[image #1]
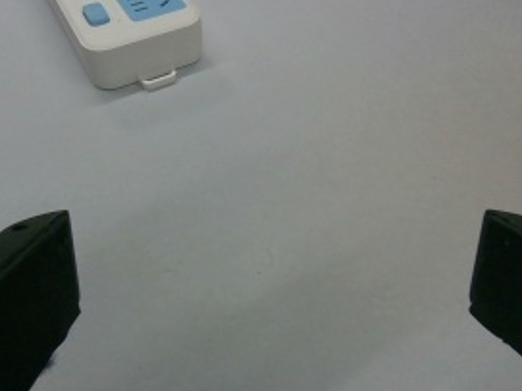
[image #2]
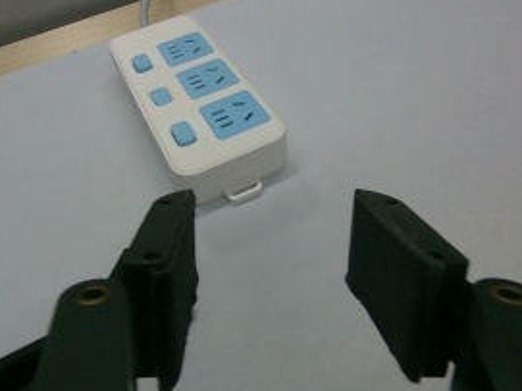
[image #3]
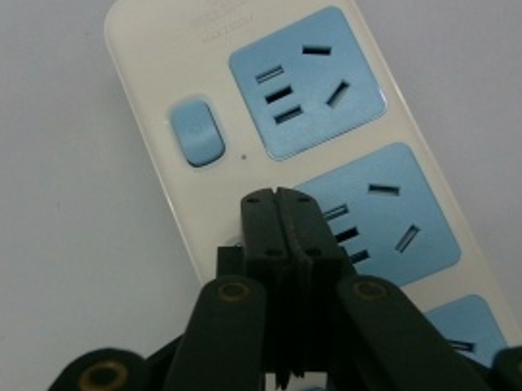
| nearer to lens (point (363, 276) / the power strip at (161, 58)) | Point (363, 276) |
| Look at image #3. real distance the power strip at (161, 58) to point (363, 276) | 8.5 cm |
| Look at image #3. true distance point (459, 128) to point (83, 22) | 14.1 cm |
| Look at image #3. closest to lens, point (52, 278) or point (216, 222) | Point (216, 222) |
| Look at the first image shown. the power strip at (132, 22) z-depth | 23.1 cm |
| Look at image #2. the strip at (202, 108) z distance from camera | 25.5 cm |
